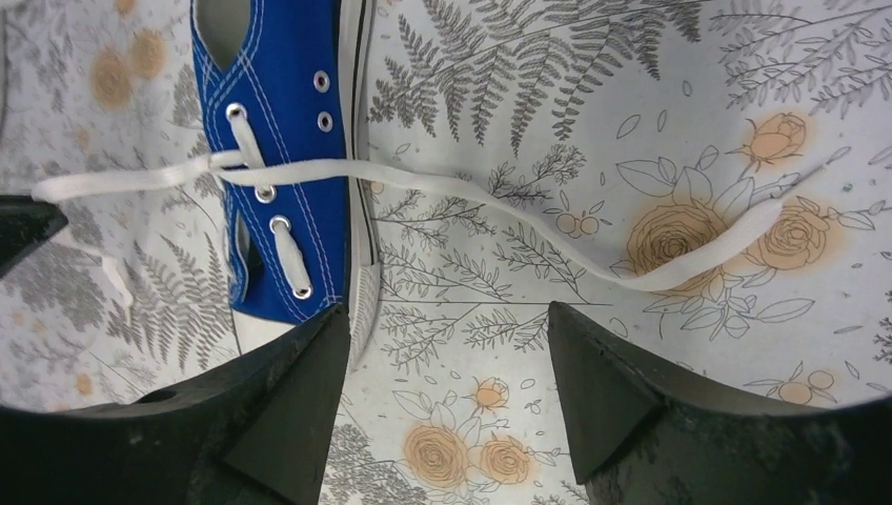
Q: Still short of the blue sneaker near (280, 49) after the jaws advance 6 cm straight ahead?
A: Yes.
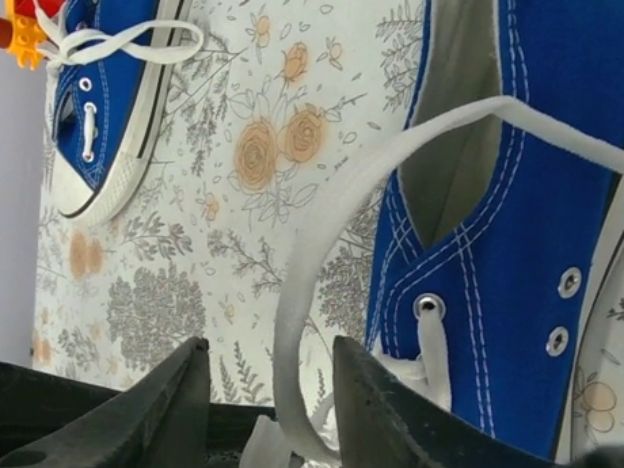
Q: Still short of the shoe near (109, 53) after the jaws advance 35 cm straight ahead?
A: No.
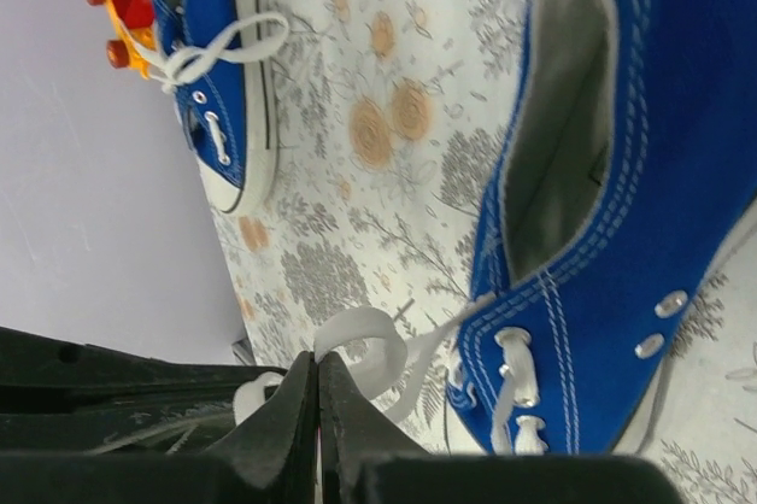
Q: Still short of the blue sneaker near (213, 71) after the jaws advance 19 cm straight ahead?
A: Yes.
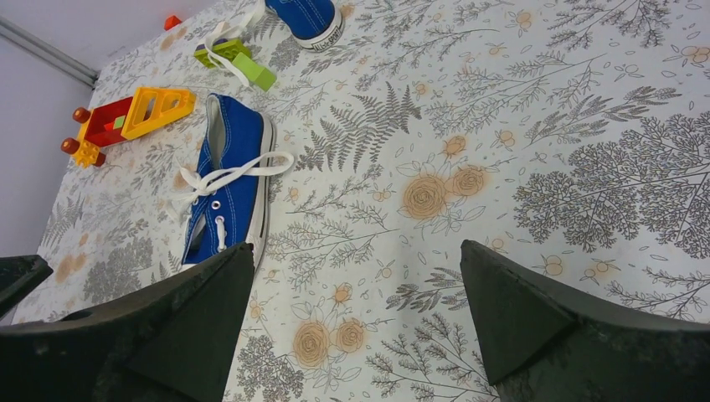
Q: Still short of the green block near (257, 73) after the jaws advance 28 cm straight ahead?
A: Yes.
